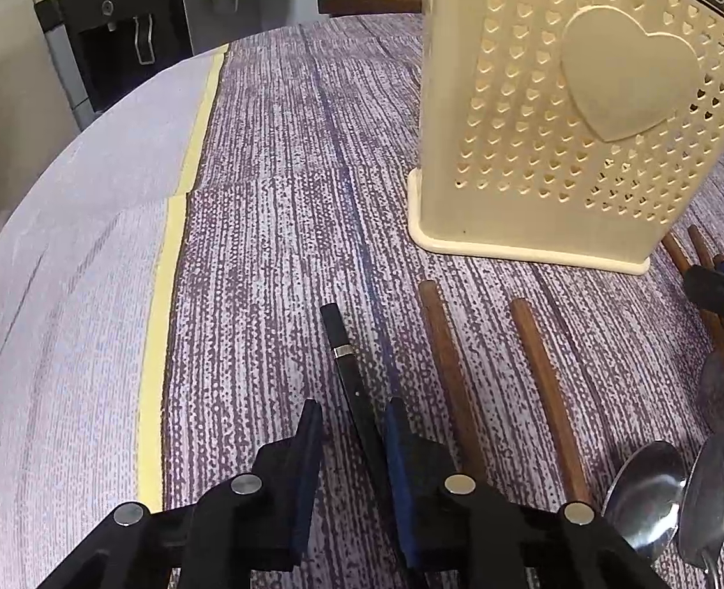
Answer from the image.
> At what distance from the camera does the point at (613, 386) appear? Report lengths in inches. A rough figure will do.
~5 in.
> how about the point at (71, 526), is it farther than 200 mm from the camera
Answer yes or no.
No.
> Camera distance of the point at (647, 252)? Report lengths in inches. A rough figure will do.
~6 in.
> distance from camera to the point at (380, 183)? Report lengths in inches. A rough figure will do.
~8 in.
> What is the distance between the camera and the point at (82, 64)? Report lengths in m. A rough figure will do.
~0.56 m.
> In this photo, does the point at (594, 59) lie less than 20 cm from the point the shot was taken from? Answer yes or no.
Yes.
